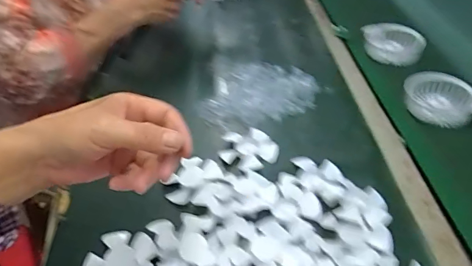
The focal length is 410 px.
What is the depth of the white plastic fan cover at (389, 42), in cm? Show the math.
Edge pixels: (360, 30), (426, 42)
Actual size ≈ 11.6 cm
Size in the image = √((426 - 360)² + (42 - 30)²) = 67 px
Distance = focal length · actual size / size in the image = 410 · 11.6 / 67 = 71.0 cm
